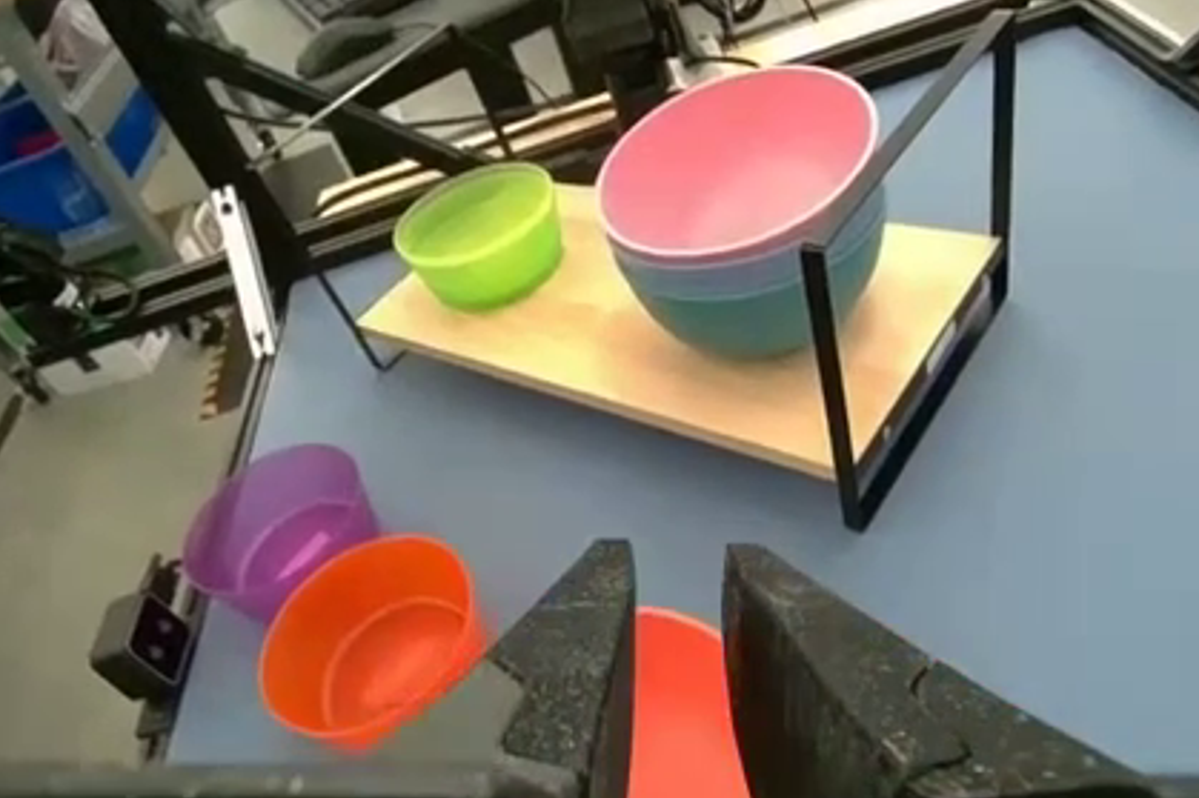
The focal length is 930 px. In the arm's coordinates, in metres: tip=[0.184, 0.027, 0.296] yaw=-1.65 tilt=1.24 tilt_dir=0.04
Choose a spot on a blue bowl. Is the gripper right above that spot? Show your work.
Blue bowl: pixel (742, 310)
Going straight down, the gripper lands: below the image
Error right in the image ≈ 0.004 m
Error up in the image ≈ 0.309 m
Image right, in the arm's axes = (cos(yaw), sin(yaw)) = (cos(-1.65), sin(-1.65)) = (-0.079, -0.997)
Image up, in the arm's axes = (-sin(yaw), cos(yaw)) = (0.997, -0.079)
Move = error right * image right + error up * image up = 0.004 * (-0.079, -0.997) + 0.309 * (0.997, -0.079) = (0.308, -0.028) m
New position = tip + move = (0.184, 0.027) + (0.308, -0.028) = (0.492, -0.001) m
Length of the move = sqrt(0.308^2 + (-0.028)^2) = 0.309 m
Lined up (within 0.02 m)? 0.309 >= 0.02, so no
